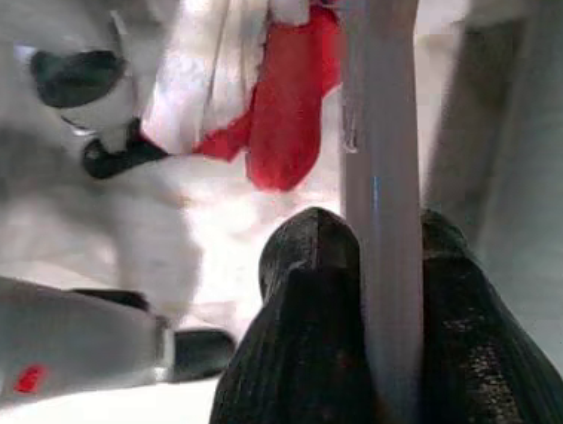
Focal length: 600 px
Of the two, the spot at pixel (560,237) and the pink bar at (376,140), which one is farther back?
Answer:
the spot at pixel (560,237)
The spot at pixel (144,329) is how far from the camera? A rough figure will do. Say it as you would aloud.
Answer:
nineteen inches
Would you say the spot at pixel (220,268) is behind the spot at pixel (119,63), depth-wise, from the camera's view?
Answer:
yes
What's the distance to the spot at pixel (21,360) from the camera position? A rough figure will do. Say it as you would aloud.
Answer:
fourteen inches
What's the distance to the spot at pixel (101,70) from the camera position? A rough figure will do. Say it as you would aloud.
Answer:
twenty-one inches
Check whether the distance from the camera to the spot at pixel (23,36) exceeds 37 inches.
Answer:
no
